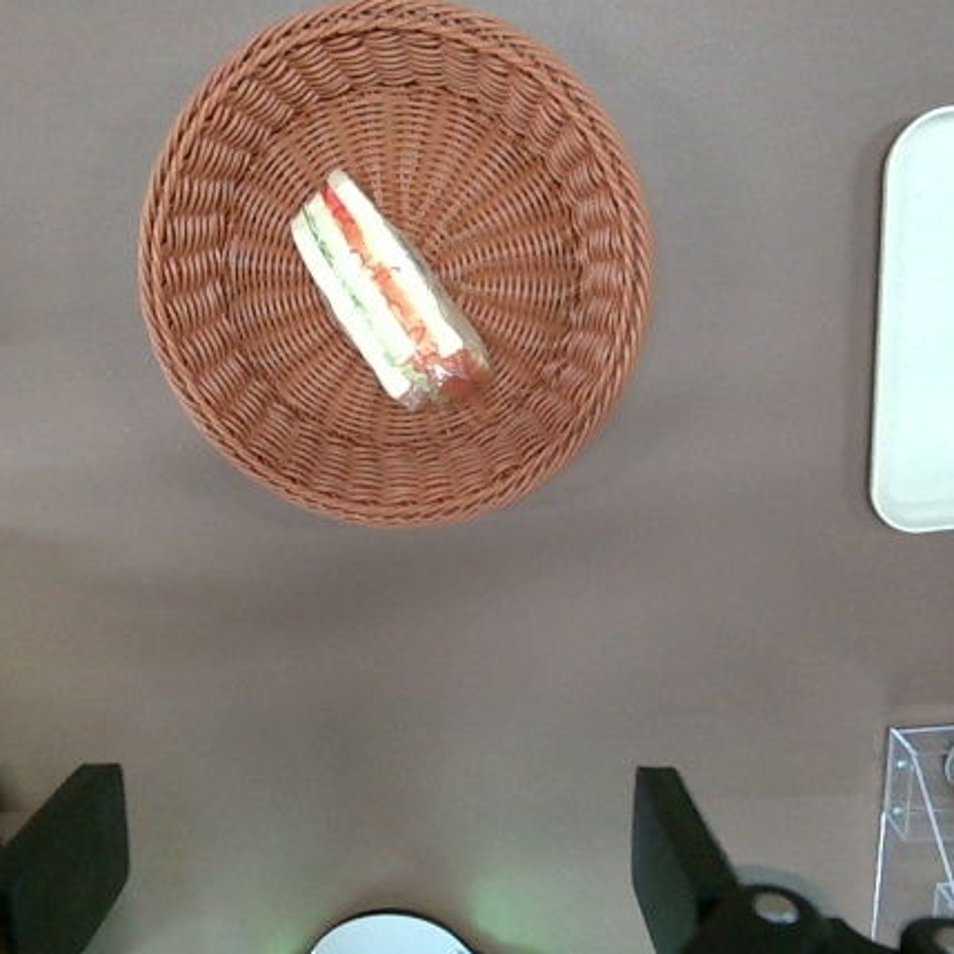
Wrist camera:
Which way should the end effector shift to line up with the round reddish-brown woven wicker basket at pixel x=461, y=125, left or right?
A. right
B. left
A.
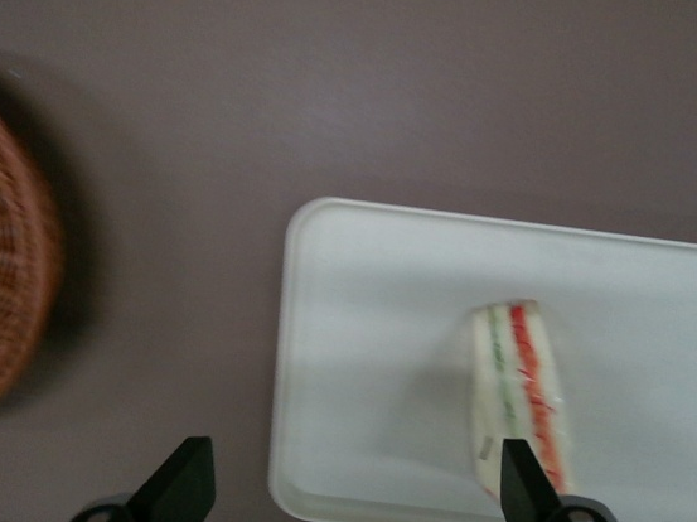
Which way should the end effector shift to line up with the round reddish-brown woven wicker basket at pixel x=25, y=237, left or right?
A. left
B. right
A.
